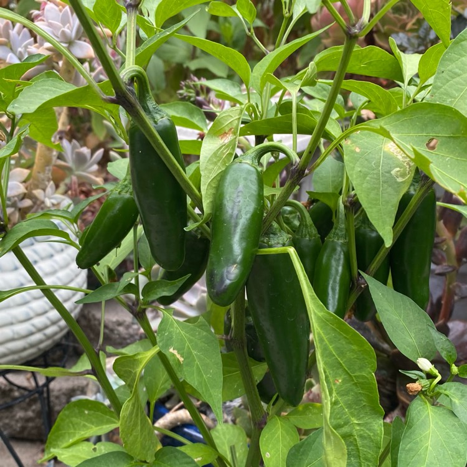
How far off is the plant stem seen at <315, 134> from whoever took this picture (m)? Approximately 0.330 m
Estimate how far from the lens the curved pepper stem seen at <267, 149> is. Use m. Approximately 0.347 m
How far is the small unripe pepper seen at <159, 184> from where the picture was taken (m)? Approximately 0.344 m
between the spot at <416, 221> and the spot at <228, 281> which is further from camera The spot at <416, 221>
